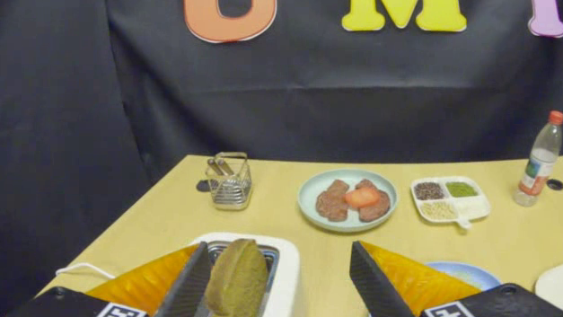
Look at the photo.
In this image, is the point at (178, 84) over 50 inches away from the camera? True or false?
False.
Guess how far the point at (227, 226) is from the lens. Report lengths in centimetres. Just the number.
54.0
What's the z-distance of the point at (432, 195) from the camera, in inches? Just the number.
21.5
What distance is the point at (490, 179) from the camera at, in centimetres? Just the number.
56.6
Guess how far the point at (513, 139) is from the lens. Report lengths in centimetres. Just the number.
71.4
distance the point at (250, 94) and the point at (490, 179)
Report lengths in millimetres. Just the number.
695
